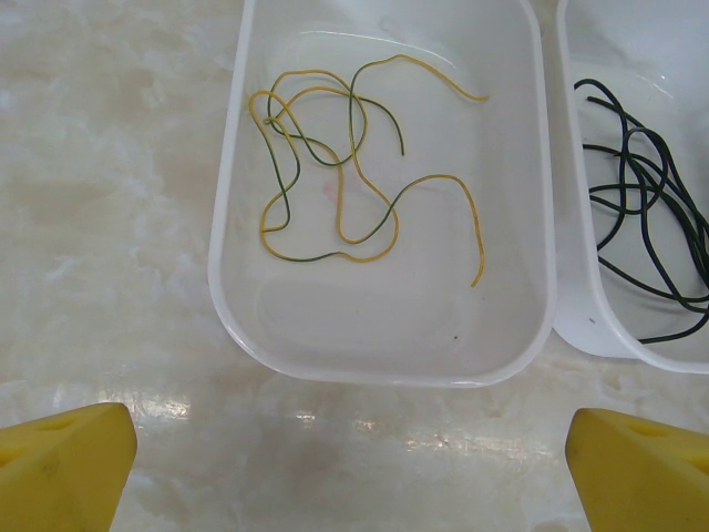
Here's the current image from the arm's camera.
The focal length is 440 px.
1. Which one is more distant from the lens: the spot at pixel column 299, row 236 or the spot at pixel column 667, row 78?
spot at pixel column 667, row 78
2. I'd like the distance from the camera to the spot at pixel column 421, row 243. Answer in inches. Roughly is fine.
11
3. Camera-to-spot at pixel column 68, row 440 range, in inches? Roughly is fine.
3
